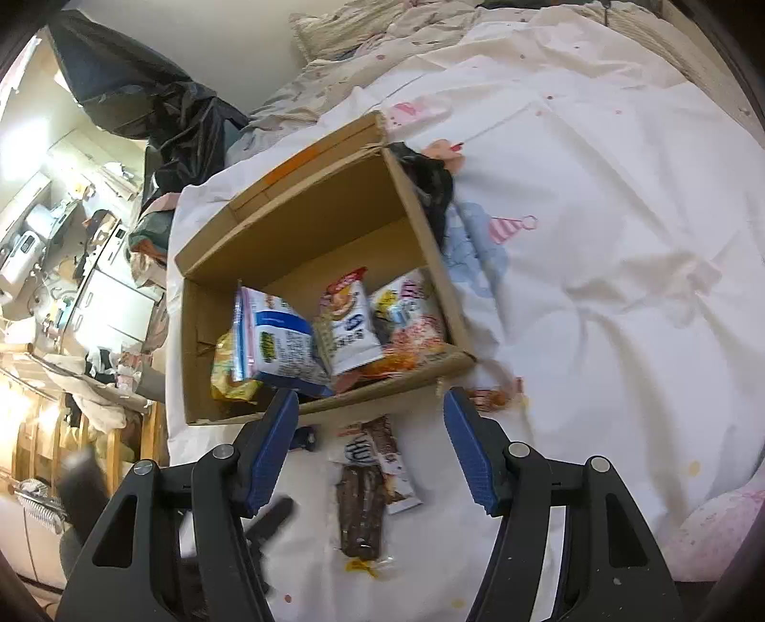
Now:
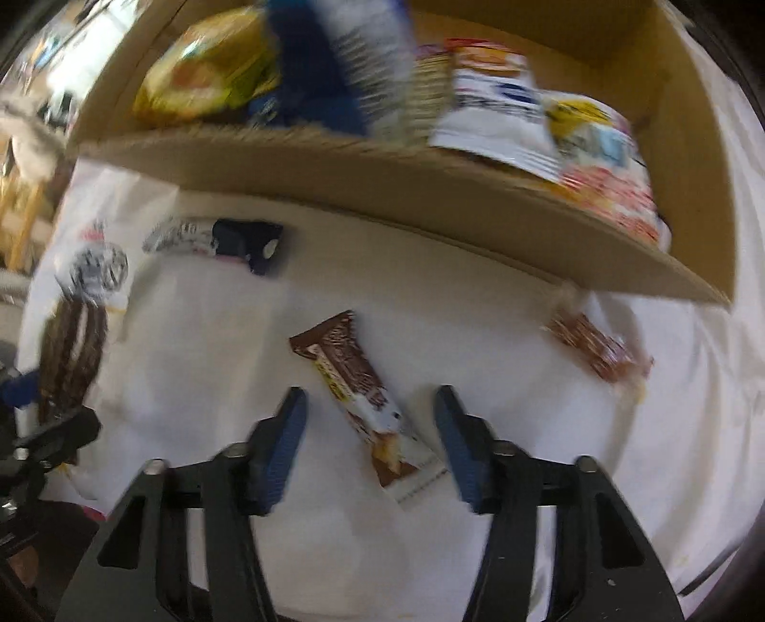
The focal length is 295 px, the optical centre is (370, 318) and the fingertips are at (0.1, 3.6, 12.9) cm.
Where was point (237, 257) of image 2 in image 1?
[299, 447]
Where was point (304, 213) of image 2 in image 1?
[317, 415]
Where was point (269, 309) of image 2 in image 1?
[323, 463]
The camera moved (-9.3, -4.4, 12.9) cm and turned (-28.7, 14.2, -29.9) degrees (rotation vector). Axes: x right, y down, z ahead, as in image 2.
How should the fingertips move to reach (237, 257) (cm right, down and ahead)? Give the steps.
Same point in image 1: (299, 447)
Lens distortion: too large to triangulate
Estimated depth ≈ 13.5 cm
Right of the camera ≈ -6.6 cm
Down from the camera ≈ -3.1 cm
Offset = (right, down, depth) - fingertips = (-6.6, -3.1, 13.5) - (0.1, 3.6, 12.9) = (-6.7, -6.7, 0.6) cm
Would the fingertips close on that exact spot? no
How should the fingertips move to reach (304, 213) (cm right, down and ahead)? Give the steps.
Same point in image 1: (317, 415)
Lens distortion: small
With the camera's turn undone = (317, 415) rotated by (28.7, -14.2, 29.9) degrees = (233, 208)
Shift in x = 233 - 304 = -71 px
Pixels from centre = 233 - 370 = -137 px
Depth = (focal length * move right - pixels from centre * move ahead) / shift = (295 * (-9.3) - (-137) * 12.9) / (-71) = (-2743.5 - (-1767.3)) / (-71) = -976.2 / (-71) = 13.7 cm
Right of the camera ≈ -3.3 cm
Down from the camera ≈ -5.2 cm
Offset = (right, down, depth) - fingertips = (-3.3, -5.2, 13.7) - (0.1, 3.6, 12.9) = (-3.4, -8.8, 0.8) cm
Would the fingertips close on that exact spot? no
